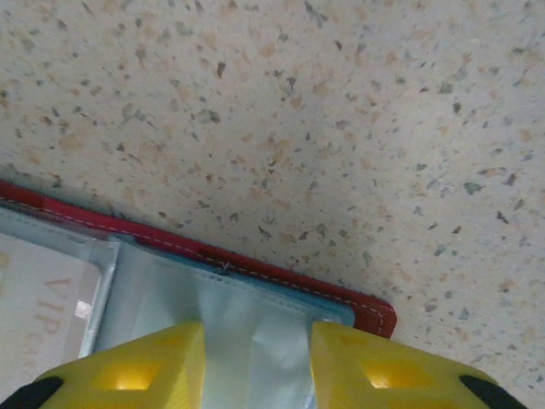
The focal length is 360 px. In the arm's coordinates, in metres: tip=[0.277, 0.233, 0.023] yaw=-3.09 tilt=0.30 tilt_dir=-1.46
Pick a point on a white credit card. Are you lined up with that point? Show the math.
White credit card: at (24, 294)
Where the gripper would land: (257, 338)
Error right in the picture: about -0.057 m
Error up in the picture: about 0.014 m
Picture right, in the arm's axes = (cos(yaw), sin(yaw)) = (cos(-3.09), sin(-3.09)) = (-0.999, -0.052)
Picture up, in the arm's axes = (-sin(yaw), cos(yaw)) = (0.052, -0.999)
Move = error right * picture right + error up * picture up = -0.057 * (-0.999, -0.052) + 0.014 * (0.052, -0.999) = (0.058, -0.011) m
New position = tip + move = (0.277, 0.233) + (0.058, -0.011) = (0.335, 0.222) m
Distance to move = sqrt(0.058^2 + (-0.011)^2) = 0.059 m
Lined up (within 0.02 m)? 0.059 >= 0.02, so no
